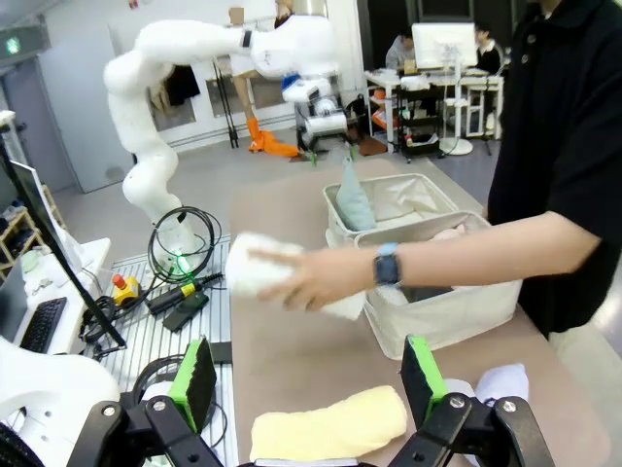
camera-to-spot at pixel (420, 139) distance (m) ... 3.31
deeper object, the spot at pixel (396, 121) vs the spot at pixel (475, 378) ... spot at pixel (396, 121)
the spot at pixel (499, 36) → the spot at pixel (458, 167) length (m) ... 2.37
